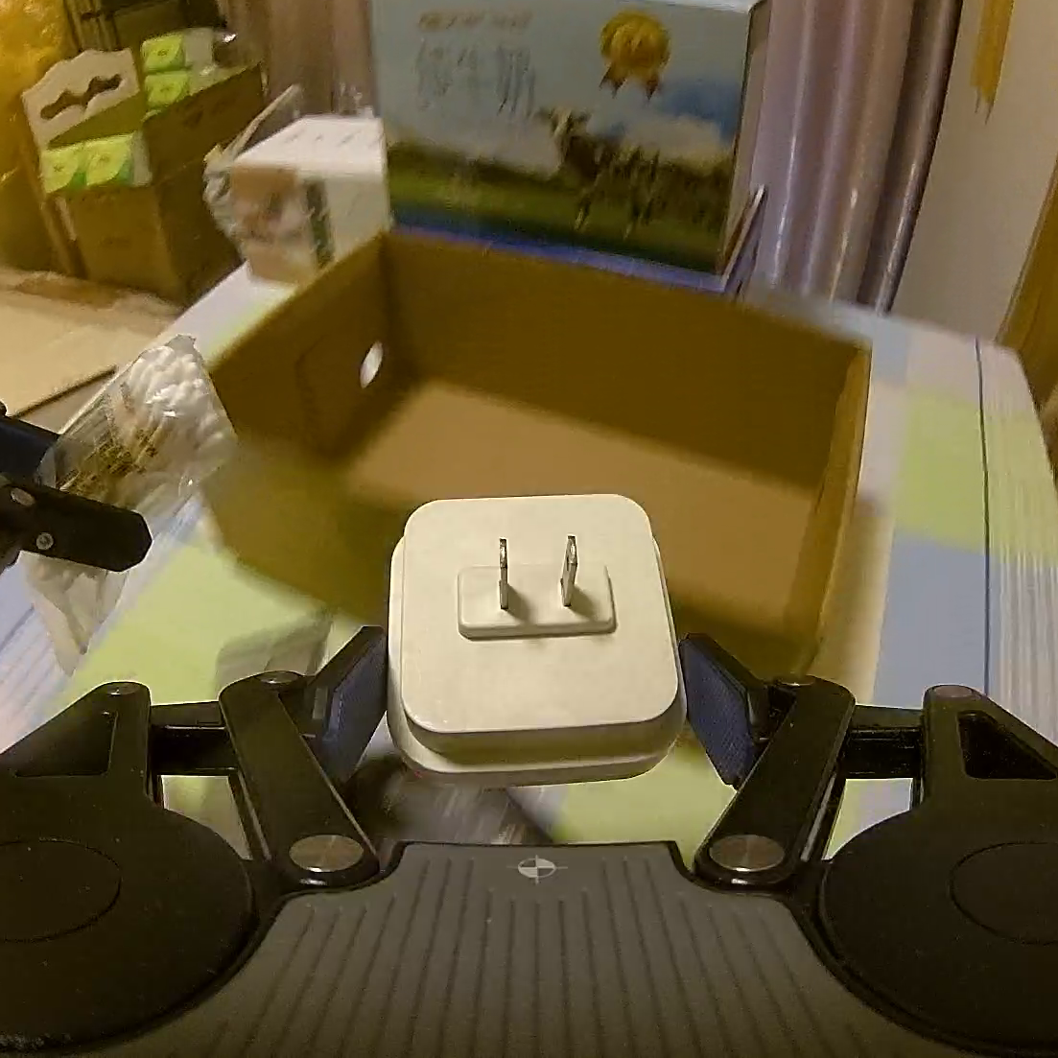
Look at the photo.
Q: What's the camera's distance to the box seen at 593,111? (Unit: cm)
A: Approximately 45.5cm
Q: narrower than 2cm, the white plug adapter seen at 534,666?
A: No
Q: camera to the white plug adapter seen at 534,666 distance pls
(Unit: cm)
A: Approximately 11.5cm
